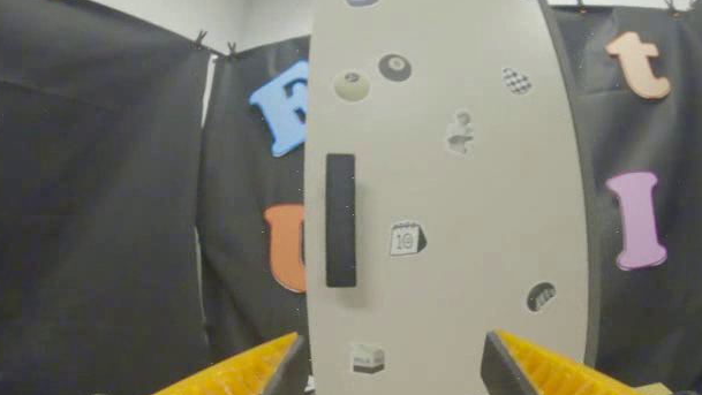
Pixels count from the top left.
Report the depth value at the spot at pixel (612, 119).
33.5 inches.
The spot at pixel (213, 17) and the spot at pixel (631, 268): which is further from the camera?
The spot at pixel (213, 17).
What is the depth value of the spot at pixel (156, 139)?
46.0 inches.
So how far is the spot at pixel (269, 27) from the spot at pixel (631, 268)?
91.3 inches.
Quick check: how far is the spot at pixel (609, 142) from the spot at pixel (213, 17)?
84.4 inches.
Can you measure the spot at pixel (156, 139) to the spot at pixel (603, 310)?
61.4 inches.
